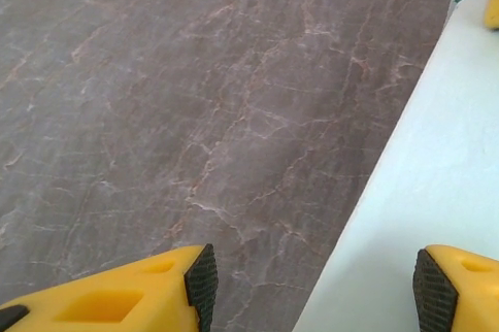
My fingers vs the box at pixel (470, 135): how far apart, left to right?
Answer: right 4.5 cm
